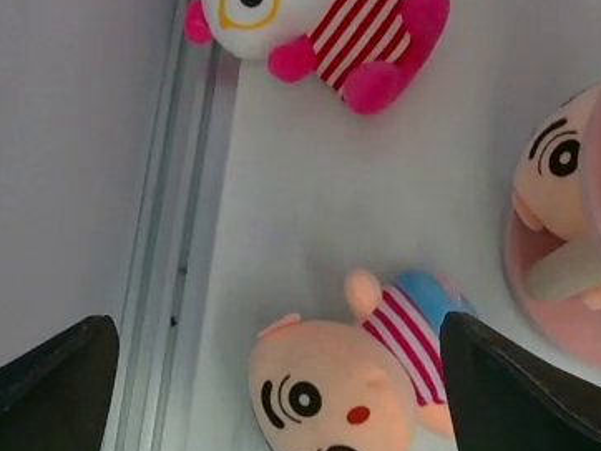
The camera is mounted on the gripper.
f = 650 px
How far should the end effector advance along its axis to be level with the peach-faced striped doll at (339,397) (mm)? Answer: The peach-faced striped doll at (339,397) is 104 millimeters ahead.
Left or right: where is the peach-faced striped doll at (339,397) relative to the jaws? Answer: That's right.
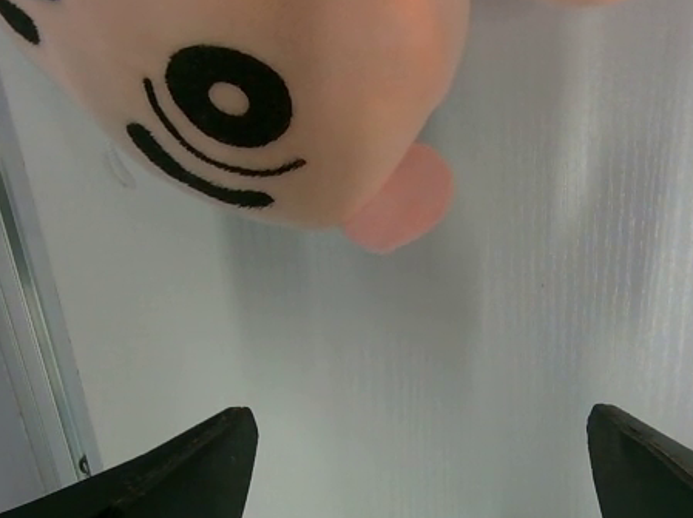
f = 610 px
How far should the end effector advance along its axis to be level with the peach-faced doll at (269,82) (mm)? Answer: The peach-faced doll at (269,82) is 27 millimeters ahead.
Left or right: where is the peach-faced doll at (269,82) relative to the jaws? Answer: That's left.
